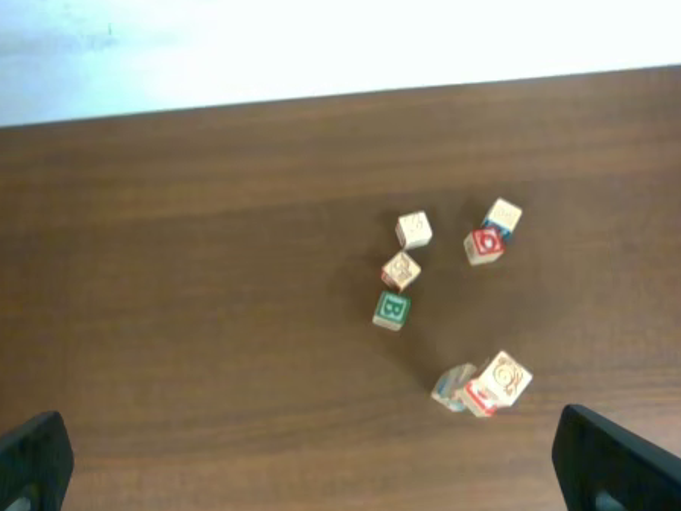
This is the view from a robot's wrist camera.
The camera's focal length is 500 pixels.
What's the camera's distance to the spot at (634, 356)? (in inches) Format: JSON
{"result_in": 21.6}
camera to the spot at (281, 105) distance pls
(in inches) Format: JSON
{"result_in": 25.2}
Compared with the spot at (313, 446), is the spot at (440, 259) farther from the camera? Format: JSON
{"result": true}
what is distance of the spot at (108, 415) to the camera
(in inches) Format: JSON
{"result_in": 19.8}
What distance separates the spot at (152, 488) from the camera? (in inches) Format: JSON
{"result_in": 18.9}
